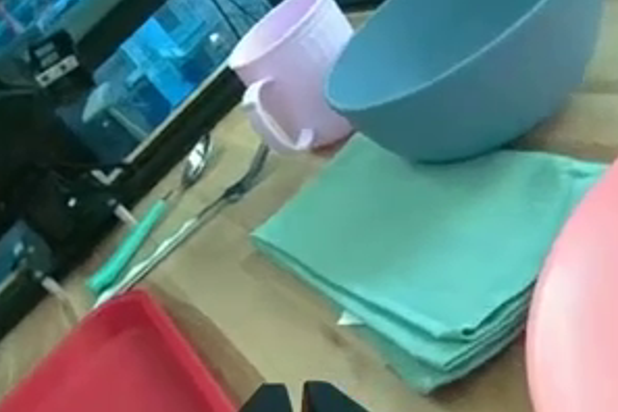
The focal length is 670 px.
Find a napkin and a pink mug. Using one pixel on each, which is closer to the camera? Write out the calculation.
Napkin: pixel (415, 240), depth ≈ 33.7 cm
Pink mug: pixel (286, 53), depth ≈ 44.3 cm
Depths: 33.7 < 44.3
Closer: napkin
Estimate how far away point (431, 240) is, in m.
0.327
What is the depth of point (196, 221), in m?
0.561
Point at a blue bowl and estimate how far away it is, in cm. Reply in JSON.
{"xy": [429, 55], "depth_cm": 41.3}
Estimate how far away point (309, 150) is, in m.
0.518
